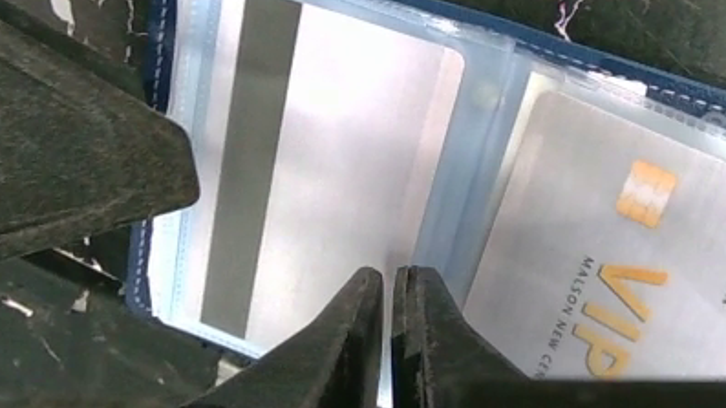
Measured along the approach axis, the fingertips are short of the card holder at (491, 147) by 1.8 centimetres.
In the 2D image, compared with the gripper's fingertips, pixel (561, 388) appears lower.
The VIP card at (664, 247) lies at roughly 13.5 centimetres from the camera.
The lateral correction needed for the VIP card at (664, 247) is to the right.
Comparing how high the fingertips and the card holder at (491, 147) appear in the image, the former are lower.
